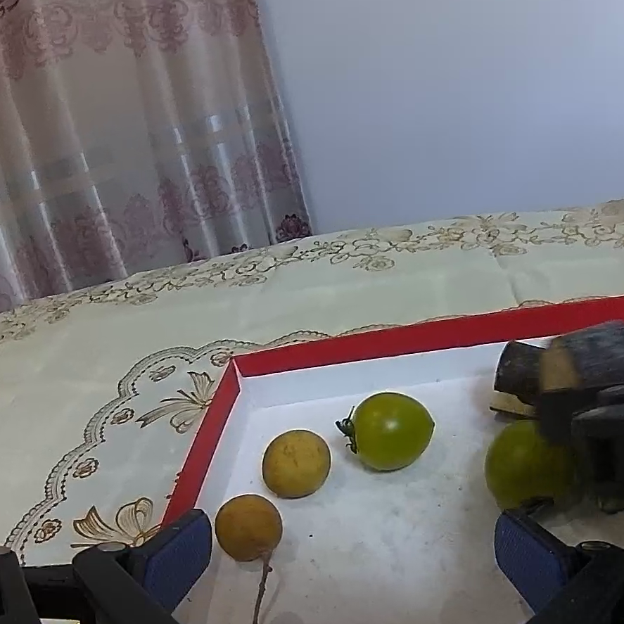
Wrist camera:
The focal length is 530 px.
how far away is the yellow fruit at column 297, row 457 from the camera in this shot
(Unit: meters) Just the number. 0.221
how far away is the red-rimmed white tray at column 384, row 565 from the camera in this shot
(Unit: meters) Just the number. 0.192
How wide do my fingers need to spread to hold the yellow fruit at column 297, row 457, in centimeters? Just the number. 2.9
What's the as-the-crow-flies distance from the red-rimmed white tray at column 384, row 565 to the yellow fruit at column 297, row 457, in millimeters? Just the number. 59
